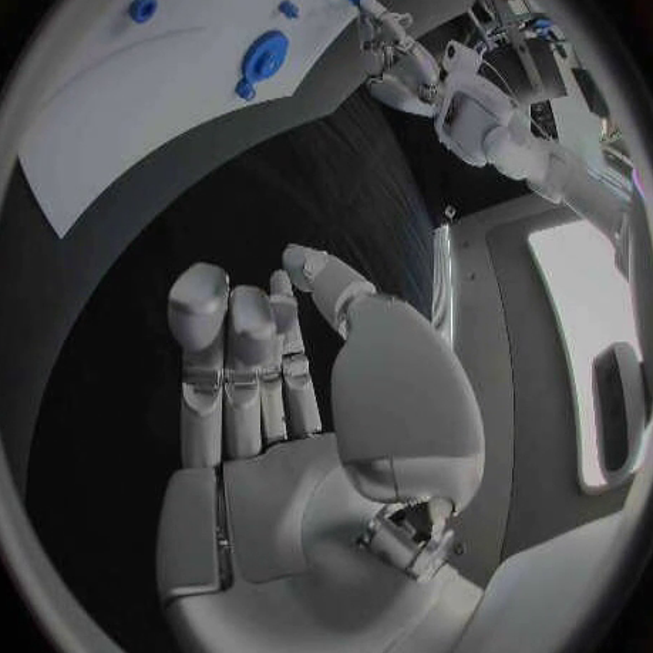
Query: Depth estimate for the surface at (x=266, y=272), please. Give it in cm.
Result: 67.3 cm from the camera.
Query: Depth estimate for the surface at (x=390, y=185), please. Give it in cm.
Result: 151.5 cm from the camera.
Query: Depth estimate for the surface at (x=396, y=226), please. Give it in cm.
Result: 150.8 cm from the camera.
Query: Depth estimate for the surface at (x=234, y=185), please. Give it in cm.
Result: 57.7 cm from the camera.
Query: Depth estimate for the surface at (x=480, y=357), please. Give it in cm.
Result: 153.0 cm from the camera.
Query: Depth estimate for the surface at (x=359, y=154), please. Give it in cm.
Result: 119.7 cm from the camera.
